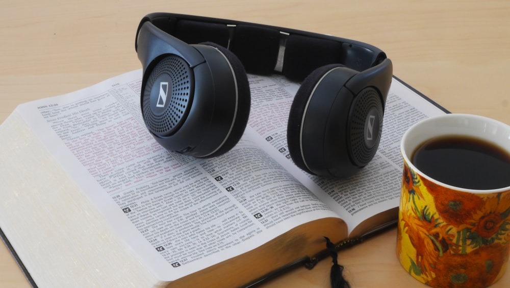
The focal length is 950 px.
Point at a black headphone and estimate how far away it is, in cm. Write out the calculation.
Position in the image: (223, 96)
Endpoints: (143, 68), (382, 111)
Size in the image = √((382 - 143)² + (111 - 68)²) = 243 px
Real size ≈ 16.2 cm
Depth = focal length · real size / size in the image = 950 · 16.2 / 243 = 63.3 cm
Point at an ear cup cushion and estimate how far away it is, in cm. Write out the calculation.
Position in the image: (241, 100)
Endpoints: (233, 53), (236, 143)
Size in the image = √((236 - 233)² + (143 - 53)²) = 90 px
Real size ≈ 6.0 cm
Depth = focal length · real size / size in the image = 950 · 6.0 / 90 = 63.3 cm
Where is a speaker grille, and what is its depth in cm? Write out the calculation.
Position in the image: (168, 96)
Endpoints: (158, 135), (177, 56)
Size in the image = √((177 - 158)² + (135 - 56)²) = 81 px
Real size ≈ 5.4 cm
Depth = focal length · real size / size in the image = 950 · 5.4 / 81 = 63.3 cm
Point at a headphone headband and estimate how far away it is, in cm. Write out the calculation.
Position in the image: (261, 43)
Endpoints: (138, 27), (383, 60)
Size in the image = √((383 - 138)² + (60 - 27)²) = 247 px
Real size ≈ 19.2 cm
Depth = focal length · real size / size in the image = 950 · 19.2 / 247 = 73.8 cm
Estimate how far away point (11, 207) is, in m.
0.64
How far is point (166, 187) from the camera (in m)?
0.64
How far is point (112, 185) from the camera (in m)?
0.64
